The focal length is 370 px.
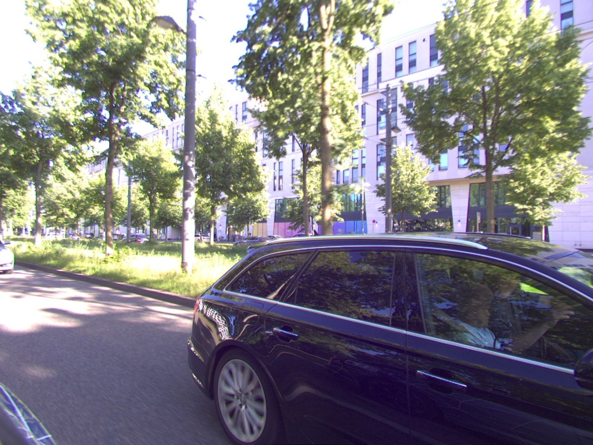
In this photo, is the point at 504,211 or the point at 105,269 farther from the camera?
the point at 504,211

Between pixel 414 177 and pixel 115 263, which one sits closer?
pixel 115 263

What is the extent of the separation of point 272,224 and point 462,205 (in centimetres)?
3025

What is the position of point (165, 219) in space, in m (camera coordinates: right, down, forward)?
(-20.06, -0.48, 57.50)

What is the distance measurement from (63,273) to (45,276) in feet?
3.60

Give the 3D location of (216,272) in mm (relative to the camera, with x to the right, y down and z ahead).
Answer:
(-2040, 1243, 9508)

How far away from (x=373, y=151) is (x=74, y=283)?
137ft

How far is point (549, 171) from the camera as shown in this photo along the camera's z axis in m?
23.1

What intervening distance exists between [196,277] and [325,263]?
28.3 feet

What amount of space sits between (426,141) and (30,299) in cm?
1707

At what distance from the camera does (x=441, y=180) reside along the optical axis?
3961 centimetres

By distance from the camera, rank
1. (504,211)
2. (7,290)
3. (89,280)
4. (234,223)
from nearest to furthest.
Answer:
1. (7,290)
2. (89,280)
3. (504,211)
4. (234,223)

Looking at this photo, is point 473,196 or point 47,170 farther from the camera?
point 473,196

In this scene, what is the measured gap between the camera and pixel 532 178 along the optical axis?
75.3ft

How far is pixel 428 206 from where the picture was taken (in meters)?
30.2

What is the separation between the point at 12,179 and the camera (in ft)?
86.1

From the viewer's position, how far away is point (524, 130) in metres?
13.4

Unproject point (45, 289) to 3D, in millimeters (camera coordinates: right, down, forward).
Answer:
(-6487, 1676, 9752)

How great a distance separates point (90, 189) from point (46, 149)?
2195 centimetres

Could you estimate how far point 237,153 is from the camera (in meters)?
28.2

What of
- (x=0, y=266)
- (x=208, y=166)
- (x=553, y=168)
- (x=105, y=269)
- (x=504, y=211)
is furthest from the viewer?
(x=504, y=211)

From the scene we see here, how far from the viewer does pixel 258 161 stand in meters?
30.6

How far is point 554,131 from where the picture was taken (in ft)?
45.5
